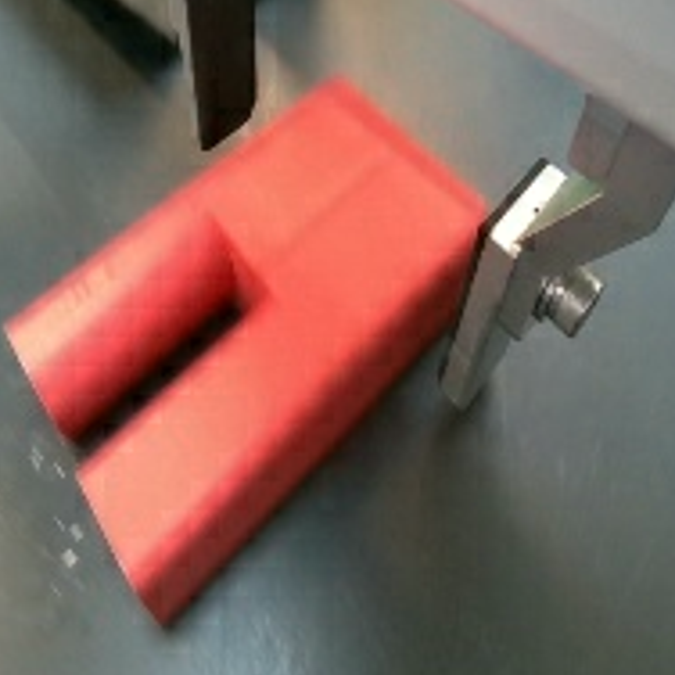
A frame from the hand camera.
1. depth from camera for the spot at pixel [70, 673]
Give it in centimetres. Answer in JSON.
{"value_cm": 11.2}
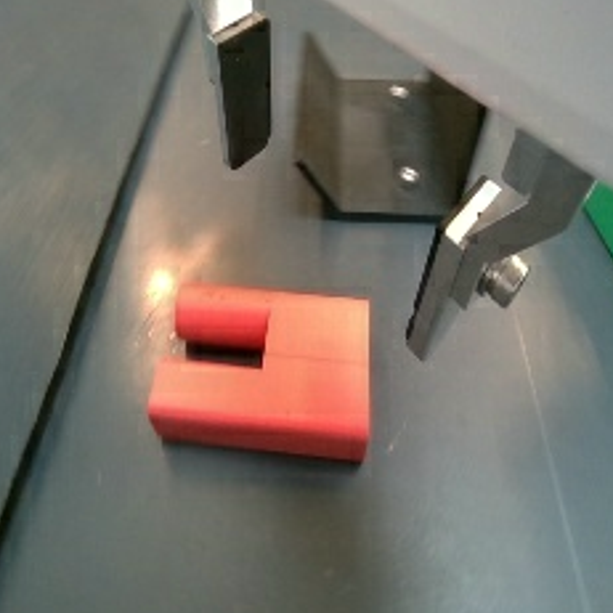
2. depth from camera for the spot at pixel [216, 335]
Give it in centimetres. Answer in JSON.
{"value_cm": 21.6}
